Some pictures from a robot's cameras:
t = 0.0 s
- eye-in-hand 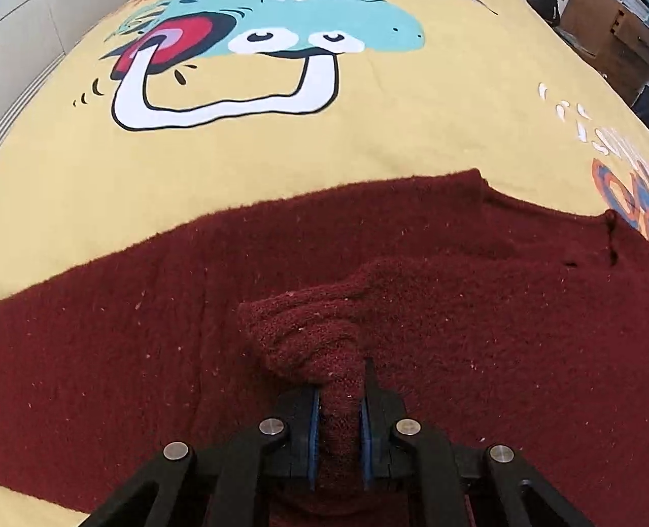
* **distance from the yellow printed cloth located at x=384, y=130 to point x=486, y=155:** 8.8 cm
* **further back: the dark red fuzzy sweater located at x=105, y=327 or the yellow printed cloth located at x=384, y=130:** the yellow printed cloth
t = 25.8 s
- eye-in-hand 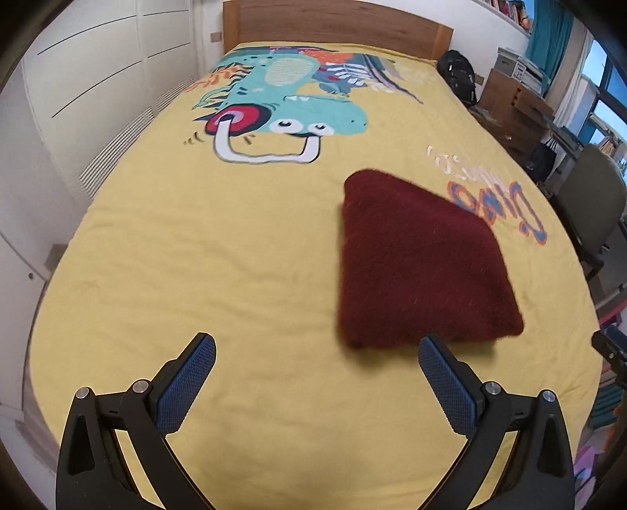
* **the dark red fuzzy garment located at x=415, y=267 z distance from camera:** 25.6 cm
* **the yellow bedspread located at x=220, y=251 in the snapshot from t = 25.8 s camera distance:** 33.1 cm
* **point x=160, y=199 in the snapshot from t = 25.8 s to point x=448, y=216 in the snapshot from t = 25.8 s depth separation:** 8.8 cm
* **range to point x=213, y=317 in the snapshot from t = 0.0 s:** 14.3 cm
